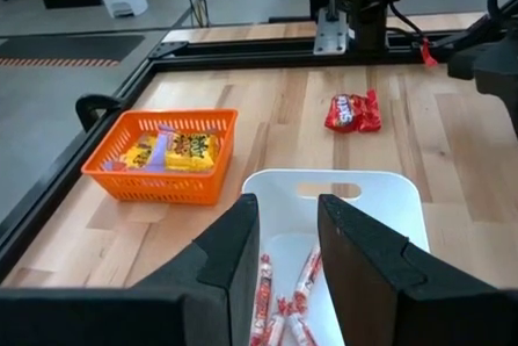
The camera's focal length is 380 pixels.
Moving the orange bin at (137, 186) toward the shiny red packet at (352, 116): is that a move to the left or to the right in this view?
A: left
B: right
B
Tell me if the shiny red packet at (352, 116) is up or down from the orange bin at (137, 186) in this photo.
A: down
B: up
B
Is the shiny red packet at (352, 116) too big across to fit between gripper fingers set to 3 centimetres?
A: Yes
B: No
A
